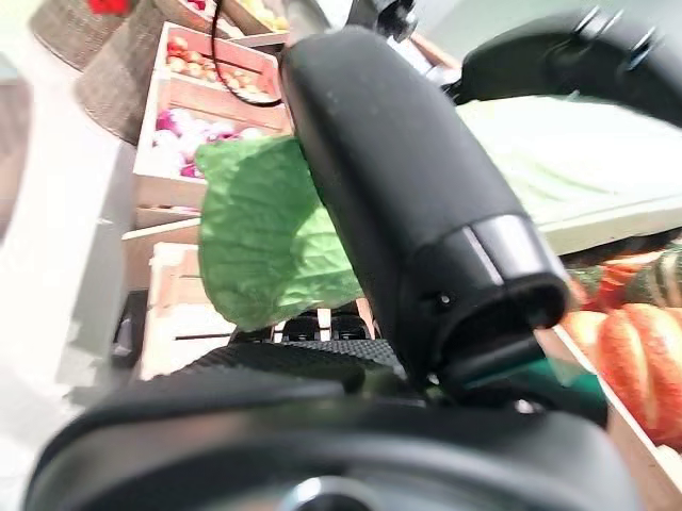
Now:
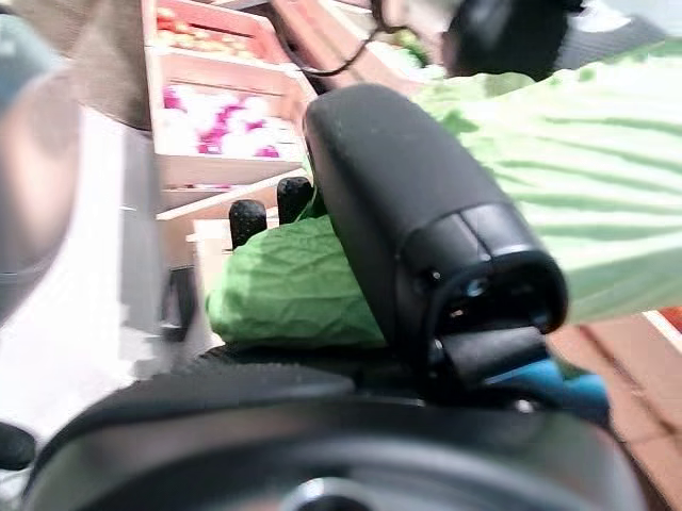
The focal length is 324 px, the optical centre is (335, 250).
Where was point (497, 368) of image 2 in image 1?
on the gripper
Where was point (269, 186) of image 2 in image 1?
hidden
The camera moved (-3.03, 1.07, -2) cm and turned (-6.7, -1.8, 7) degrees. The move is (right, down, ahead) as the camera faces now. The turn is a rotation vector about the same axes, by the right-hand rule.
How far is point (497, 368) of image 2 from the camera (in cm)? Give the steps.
Match in image 1: it moves with the camera, so can't triangulate
Depth ≈ 5.6 cm
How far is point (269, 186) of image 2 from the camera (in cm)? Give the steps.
Match in image 1: hidden, so can't triangulate
Depth ≈ 57.6 cm
